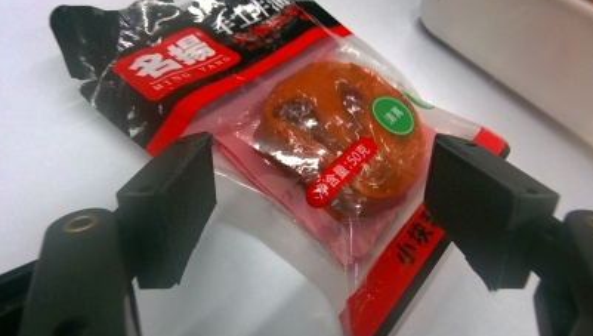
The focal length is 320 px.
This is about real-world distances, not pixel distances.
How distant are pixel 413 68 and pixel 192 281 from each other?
0.469 ft

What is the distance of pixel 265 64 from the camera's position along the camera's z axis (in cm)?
13.1

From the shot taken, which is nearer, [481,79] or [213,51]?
[213,51]

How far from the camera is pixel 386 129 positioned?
111mm

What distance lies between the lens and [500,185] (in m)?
0.07

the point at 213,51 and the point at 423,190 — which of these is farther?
the point at 213,51

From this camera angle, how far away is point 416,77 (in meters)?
0.16

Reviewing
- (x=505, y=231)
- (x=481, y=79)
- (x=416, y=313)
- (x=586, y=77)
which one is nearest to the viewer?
(x=505, y=231)

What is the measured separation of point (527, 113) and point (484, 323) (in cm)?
11.2

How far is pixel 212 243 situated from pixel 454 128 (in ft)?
0.34

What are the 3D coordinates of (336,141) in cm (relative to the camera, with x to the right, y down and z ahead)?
(1.3, -0.9, 10.5)

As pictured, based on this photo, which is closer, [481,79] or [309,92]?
[309,92]

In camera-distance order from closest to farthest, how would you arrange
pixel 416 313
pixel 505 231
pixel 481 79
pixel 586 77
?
1. pixel 505 231
2. pixel 416 313
3. pixel 586 77
4. pixel 481 79

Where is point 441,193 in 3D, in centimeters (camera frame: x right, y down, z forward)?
(4.1, 0.7, 8.9)

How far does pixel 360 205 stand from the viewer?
0.324ft

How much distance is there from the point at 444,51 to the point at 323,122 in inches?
4.38

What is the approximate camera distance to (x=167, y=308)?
0.09 metres

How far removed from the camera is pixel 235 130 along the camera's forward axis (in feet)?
0.37

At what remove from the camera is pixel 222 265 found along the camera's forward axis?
101mm

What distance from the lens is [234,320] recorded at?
0.306ft

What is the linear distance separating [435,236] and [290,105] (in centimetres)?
6.5

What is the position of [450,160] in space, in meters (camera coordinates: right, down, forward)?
(0.041, -0.002, 0.085)

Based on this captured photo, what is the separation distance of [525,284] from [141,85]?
0.13 m
